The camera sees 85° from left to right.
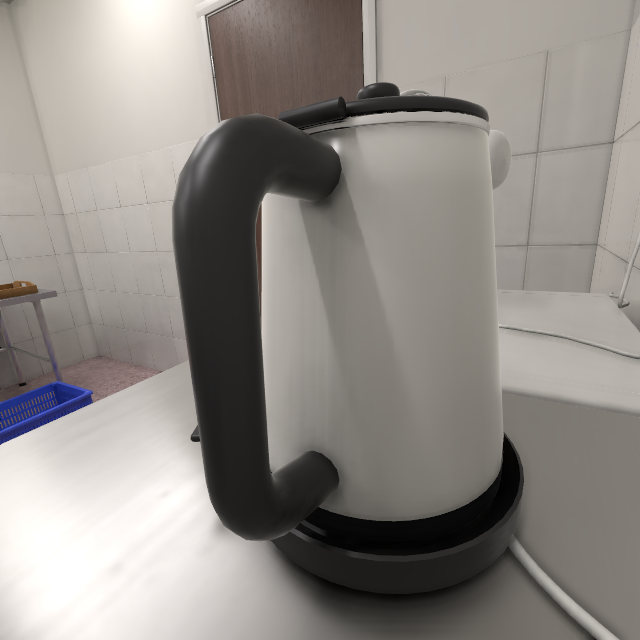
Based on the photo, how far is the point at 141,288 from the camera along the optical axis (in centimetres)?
249.4

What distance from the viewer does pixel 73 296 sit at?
2.87 metres

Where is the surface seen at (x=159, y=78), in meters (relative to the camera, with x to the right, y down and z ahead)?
(-0.874, -1.314, 1.875)

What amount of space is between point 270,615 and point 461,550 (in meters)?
0.09

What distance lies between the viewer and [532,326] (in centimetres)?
57.8

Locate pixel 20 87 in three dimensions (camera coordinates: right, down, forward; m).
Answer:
(-2.142, -1.662, 2.464)

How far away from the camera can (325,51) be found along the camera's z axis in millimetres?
1398

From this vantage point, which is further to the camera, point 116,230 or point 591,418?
point 116,230

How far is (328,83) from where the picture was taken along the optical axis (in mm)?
1426

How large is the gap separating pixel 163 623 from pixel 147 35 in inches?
98.65

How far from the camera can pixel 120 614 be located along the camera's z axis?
0.537ft

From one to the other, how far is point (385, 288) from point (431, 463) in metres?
0.09

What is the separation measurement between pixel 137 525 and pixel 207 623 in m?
0.08

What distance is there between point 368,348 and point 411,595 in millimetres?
121

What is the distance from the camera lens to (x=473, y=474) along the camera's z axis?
0.560 feet

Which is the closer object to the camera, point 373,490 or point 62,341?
point 373,490

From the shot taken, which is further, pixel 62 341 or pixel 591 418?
pixel 62 341

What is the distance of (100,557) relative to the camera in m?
0.19

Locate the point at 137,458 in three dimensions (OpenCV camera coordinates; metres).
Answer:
(-0.146, 0.111, 0.275)

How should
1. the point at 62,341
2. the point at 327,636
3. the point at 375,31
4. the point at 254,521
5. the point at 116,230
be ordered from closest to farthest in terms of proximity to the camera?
the point at 254,521
the point at 327,636
the point at 375,31
the point at 116,230
the point at 62,341

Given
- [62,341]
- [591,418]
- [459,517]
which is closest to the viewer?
[459,517]

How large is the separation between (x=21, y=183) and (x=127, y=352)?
56.47 inches

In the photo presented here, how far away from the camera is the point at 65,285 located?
2816mm
